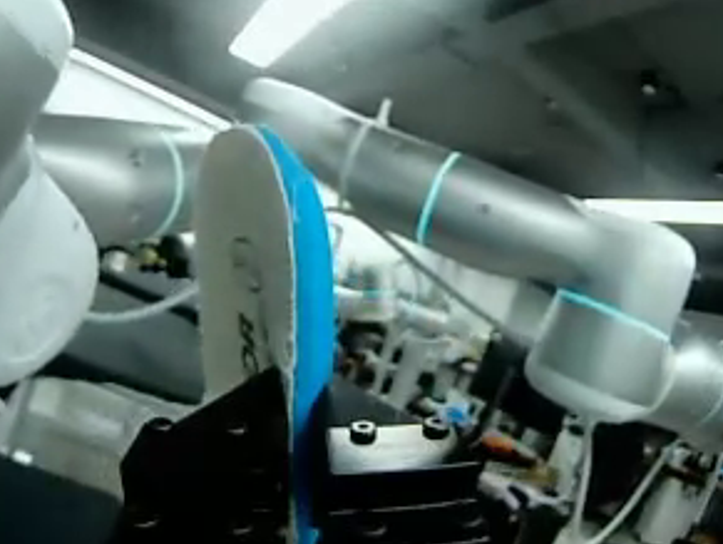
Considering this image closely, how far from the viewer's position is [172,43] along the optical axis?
13.099ft

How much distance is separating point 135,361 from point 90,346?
0.146m

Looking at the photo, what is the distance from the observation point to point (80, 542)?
520 millimetres

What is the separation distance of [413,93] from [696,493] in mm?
4090

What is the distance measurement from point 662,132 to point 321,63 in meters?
2.525

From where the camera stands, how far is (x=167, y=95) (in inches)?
168.58

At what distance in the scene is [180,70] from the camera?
13.754 feet

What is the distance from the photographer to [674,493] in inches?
141.34

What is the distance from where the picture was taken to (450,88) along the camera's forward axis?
3.458m

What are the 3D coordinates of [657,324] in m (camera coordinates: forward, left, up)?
(0.445, -0.282, -0.059)

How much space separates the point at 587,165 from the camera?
381.1 centimetres

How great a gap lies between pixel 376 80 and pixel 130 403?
10.229ft

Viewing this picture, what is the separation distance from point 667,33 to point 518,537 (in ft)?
8.165

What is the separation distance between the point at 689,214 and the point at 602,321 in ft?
12.461

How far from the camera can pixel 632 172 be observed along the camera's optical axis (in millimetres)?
3659

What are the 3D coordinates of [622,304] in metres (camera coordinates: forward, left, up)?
(0.441, -0.239, -0.037)

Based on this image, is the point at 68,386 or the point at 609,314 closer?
the point at 609,314

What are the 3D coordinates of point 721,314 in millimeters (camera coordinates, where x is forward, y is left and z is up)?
(4412, -3654, -580)

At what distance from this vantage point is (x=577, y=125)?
3.330 meters
